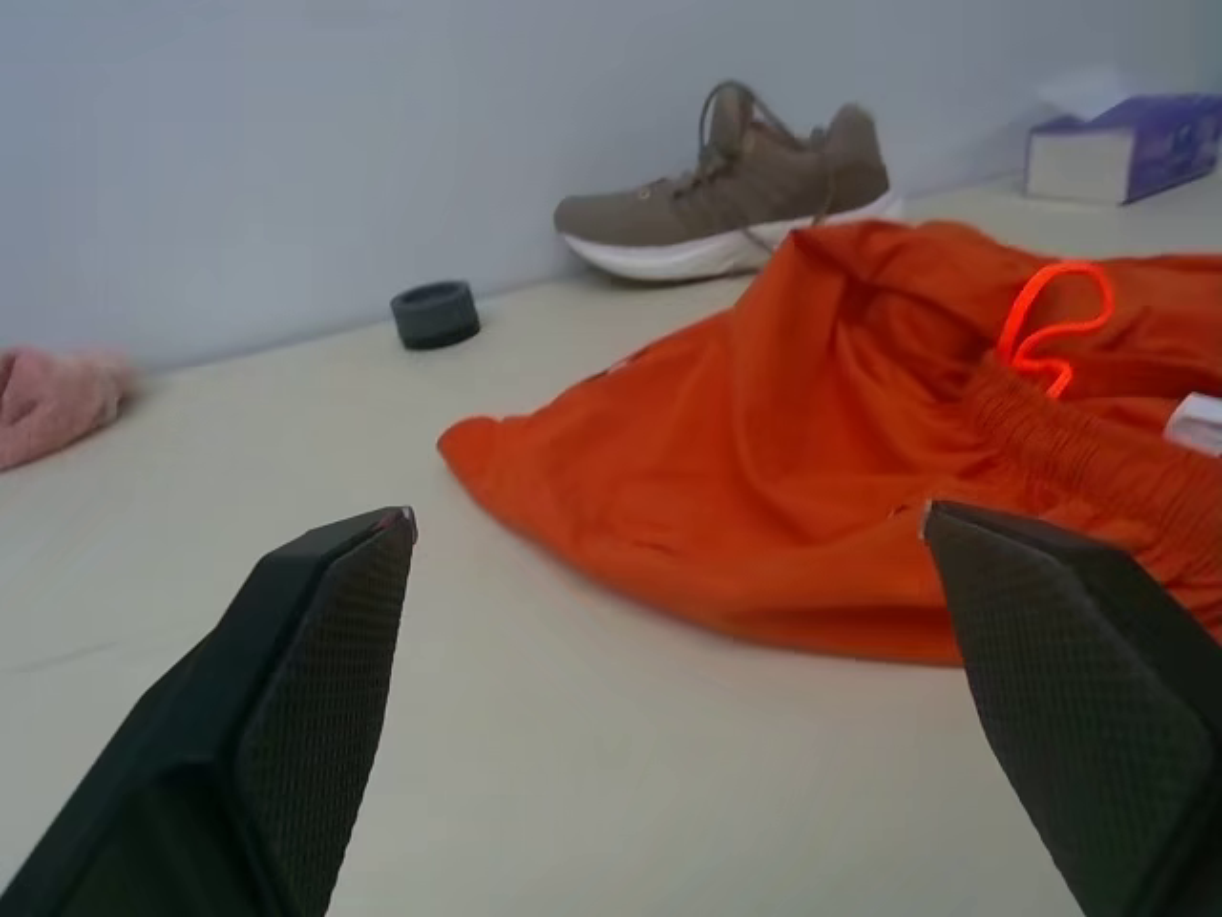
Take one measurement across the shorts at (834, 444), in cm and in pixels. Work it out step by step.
Actual span ≈ 30.0 cm
Opposite edges: (440, 444), (1173, 444)
Span in pixels = 1173 - 440 = 733 px
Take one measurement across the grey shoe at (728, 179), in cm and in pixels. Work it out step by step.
Actual span ≈ 24.7 cm
Opposite edges: (563, 241), (873, 126)
Span in pixels = sqrt((873 - 563)^2 + (241 - 126)^2) = 331 px
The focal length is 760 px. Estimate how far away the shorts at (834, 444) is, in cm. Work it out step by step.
Depth = focal length * actual span / span in pixels = 760 * 30.0 / 733 = 31.1 cm
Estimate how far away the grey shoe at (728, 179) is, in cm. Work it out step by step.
Depth = focal length * actual span / span in pixels = 760 * 24.7 / 331 = 56.7 cm
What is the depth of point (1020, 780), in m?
0.083
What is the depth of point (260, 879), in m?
0.062
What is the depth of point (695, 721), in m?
0.215
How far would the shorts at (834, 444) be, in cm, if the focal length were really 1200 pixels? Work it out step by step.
Depth = focal length * actual span / span in pixels = 1200 * 30.0 / 733 = 49.1 cm
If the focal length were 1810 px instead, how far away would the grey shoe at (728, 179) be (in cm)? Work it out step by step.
Depth = focal length * actual span / span in pixels = 1810 * 24.7 / 331 = 135.1 cm
